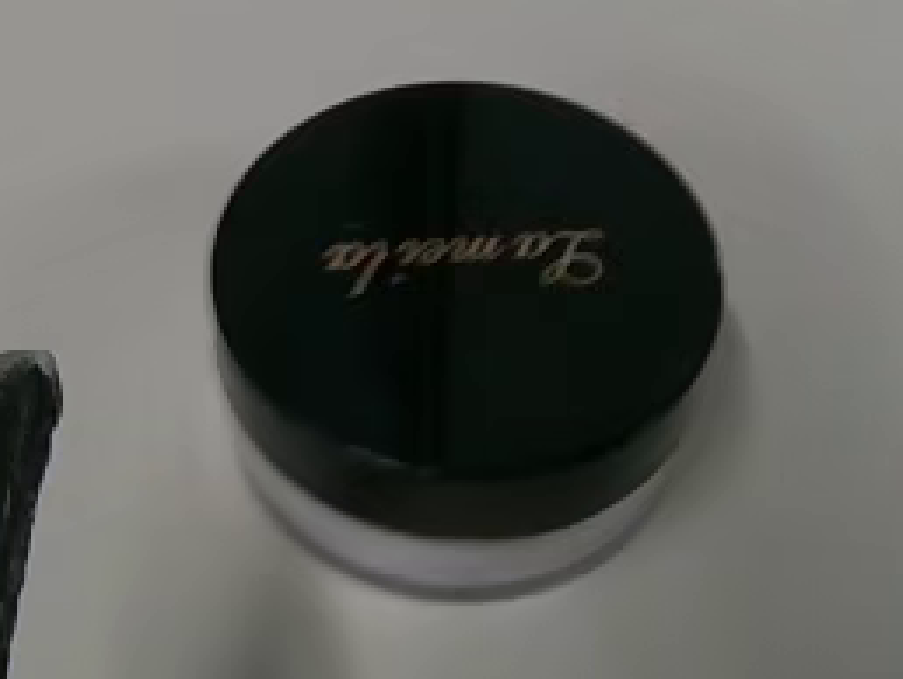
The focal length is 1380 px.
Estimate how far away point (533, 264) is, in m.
0.152
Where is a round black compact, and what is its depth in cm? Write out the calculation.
Location: (463, 278)
Endpoints: (361, 572), (537, 93)
Size in pixels = √((537 − 361)² + (572 − 93)²) = 510 px
Real size ≈ 6.0 cm
Distance from the camera = focal length × real size / size in pixels = 1380 × 6.0 / 510 = 16.2 cm
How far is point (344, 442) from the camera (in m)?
0.137
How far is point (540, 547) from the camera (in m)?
0.148
